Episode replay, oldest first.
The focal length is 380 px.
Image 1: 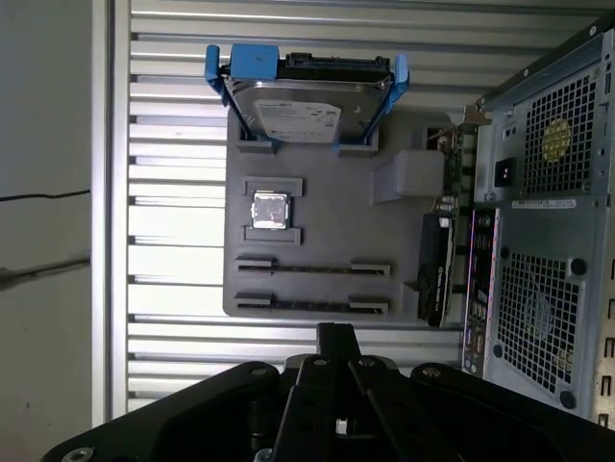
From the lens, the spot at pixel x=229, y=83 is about 227 mm away.
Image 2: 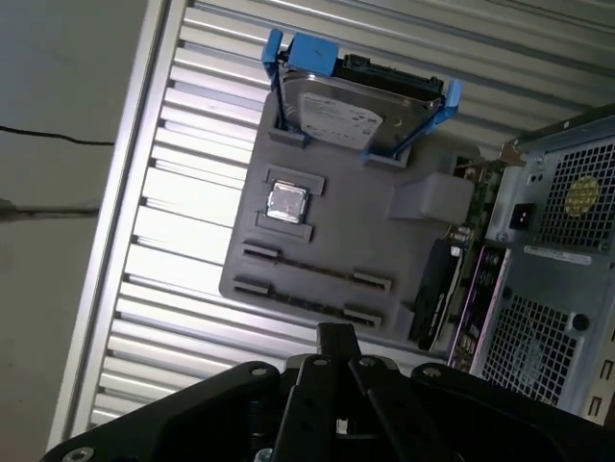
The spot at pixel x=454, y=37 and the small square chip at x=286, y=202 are 231 mm apart.
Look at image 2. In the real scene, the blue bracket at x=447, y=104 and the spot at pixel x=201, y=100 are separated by 249 mm, point to point.
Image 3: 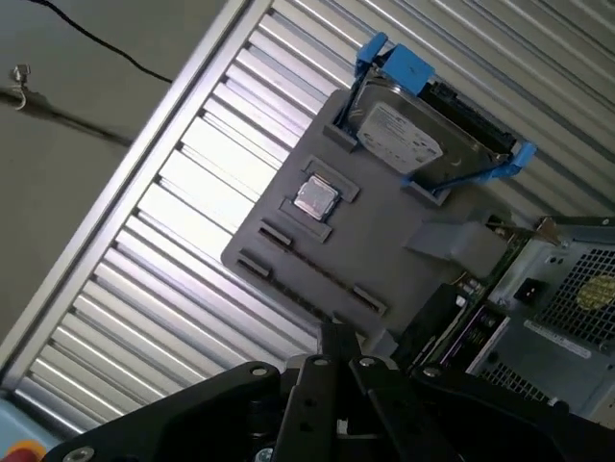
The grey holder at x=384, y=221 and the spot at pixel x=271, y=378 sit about 281 mm from each other.
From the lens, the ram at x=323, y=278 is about 372 mm away.
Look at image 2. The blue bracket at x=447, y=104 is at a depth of 212 mm.
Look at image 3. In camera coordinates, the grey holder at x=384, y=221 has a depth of 370 mm.
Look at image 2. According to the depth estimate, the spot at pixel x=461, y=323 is 371 mm from the camera.
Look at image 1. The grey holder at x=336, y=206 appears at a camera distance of 367 mm.
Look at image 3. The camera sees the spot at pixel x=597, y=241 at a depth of 312 mm.
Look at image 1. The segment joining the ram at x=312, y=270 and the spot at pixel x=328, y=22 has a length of 240 mm.
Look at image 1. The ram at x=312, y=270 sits 364 mm from the camera.
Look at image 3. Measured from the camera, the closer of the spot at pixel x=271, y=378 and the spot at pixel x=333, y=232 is the spot at pixel x=271, y=378.
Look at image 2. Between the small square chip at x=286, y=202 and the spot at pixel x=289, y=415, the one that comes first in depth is the spot at pixel x=289, y=415.
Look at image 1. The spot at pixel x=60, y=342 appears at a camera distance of 1161 mm.
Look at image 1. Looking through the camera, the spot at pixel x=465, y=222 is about 378 mm away.
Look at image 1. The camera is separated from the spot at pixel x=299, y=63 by 219 mm.
